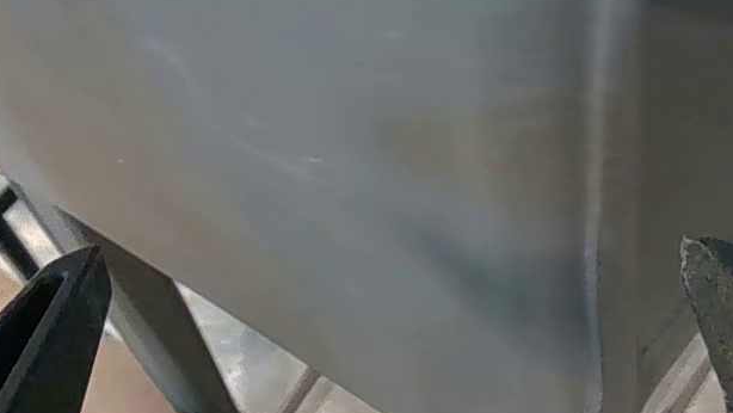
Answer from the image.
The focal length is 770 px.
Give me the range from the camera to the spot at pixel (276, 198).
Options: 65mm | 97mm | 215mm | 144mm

215mm

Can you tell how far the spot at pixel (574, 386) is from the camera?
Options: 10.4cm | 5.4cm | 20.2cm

20.2cm

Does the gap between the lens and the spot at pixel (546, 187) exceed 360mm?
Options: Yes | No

No

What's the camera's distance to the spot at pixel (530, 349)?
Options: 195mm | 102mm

195mm

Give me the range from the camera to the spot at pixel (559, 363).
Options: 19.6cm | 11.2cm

19.6cm

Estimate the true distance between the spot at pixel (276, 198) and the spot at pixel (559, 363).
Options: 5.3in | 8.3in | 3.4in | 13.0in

3.4in

